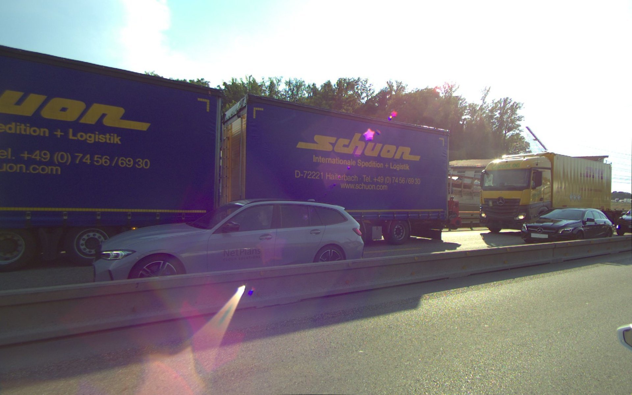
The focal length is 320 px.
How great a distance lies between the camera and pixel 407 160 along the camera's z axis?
441 inches

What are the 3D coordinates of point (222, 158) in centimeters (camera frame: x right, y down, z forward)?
(-301, -124, 1017)

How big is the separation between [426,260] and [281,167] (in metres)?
4.44

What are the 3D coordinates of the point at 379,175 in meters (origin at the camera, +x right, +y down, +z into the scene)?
(1.97, -0.75, 10.52)

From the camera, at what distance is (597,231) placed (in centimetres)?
1242

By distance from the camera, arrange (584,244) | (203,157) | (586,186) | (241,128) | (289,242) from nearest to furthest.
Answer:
(289,242)
(203,157)
(241,128)
(584,244)
(586,186)

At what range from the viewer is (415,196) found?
452 inches

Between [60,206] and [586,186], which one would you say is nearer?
[60,206]

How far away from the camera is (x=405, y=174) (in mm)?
11182

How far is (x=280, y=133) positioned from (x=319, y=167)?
4.93ft

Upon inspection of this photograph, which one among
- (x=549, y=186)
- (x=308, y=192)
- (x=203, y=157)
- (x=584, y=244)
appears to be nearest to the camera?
(x=203, y=157)

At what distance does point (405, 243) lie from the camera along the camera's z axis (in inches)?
425

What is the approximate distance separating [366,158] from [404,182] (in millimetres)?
1834

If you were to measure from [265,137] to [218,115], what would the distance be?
126cm

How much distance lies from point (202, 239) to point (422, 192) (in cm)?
875

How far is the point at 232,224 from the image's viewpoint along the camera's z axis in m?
5.15

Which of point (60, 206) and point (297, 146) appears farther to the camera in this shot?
point (297, 146)

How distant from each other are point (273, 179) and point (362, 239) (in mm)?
3299

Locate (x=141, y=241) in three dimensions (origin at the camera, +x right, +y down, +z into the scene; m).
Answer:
(-2.51, 0.56, 4.59)

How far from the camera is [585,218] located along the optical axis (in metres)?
12.1

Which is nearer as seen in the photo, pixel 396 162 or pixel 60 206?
pixel 60 206

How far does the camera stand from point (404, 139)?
36.5ft

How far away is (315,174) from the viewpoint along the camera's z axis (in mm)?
9309
